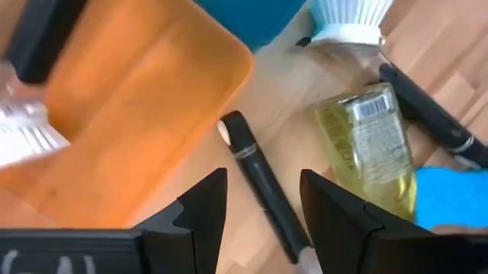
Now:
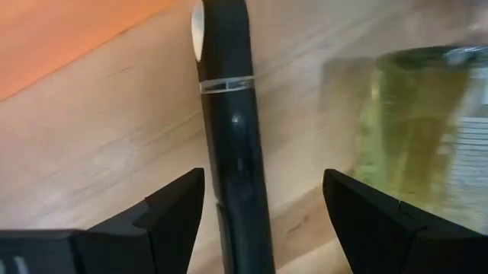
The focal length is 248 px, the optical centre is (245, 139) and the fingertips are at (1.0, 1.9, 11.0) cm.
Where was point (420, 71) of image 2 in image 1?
[331, 111]
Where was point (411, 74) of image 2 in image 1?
[329, 113]
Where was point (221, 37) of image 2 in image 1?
[235, 133]
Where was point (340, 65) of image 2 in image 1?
[299, 112]
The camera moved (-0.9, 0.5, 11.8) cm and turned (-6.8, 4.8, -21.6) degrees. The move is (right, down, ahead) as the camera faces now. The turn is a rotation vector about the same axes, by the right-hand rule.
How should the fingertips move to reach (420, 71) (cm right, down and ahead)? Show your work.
In image 1: (331, 111)
Lens distortion: small
With the camera's turn undone = (331, 111) rotated by (6.8, -4.8, 21.6) degrees = (319, 112)
Shift in x = 319 - 420 = -101 px
Pixels from centre = 319 - 245 = 74 px
Depth = (focal length · move right - pixels from centre · move ahead) / shift = (248 · (-0.9) - 74 · 11.8) / (-101) = (-223.2 - 873.2) / (-101) = -1096.4 / (-101) = 10.9 cm
Right of the camera = (x - centre x) · depth / focal length = (420 - 245) · 10.9 / 248 = 7.7 cm
Down from the camera = (y - centre y) · depth / focal length = (71 - 139) · 10.9 / 248 = -3.0 cm
From the fingertips = (right, down, depth) - fingertips = (7.7, -3.0, 10.9) - (1.0, 1.9, 11.0) = (6.7, -4.9, -0.1) cm
Between the fingers? no
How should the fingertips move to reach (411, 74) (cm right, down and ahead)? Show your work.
In image 1: (329, 113)
Lens distortion: small
With the camera's turn undone = (329, 113) rotated by (6.8, -4.8, 21.6) degrees = (317, 113)
Shift in x = 317 - 411 = -94 px
Pixels from centre = 317 - 245 = 72 px
Depth = (focal length · move right - pixels from centre · move ahead) / shift = (248 · (-0.9) - 72 · 11.8) / (-94) = (-223.2 - 849.6) / (-94) = -1072.8 / (-94) = 11.4 cm
Right of the camera = (x - centre x) · depth / focal length = (411 - 245) · 11.4 / 248 = 7.6 cm
Down from the camera = (y - centre y) · depth / focal length = (74 - 139) · 11.4 / 248 = -3.0 cm
From the fingertips = (right, down, depth) - fingertips = (7.6, -3.0, 11.4) - (1.0, 1.9, 11.0) = (6.6, -4.9, 0.4) cm
Between the fingers? no
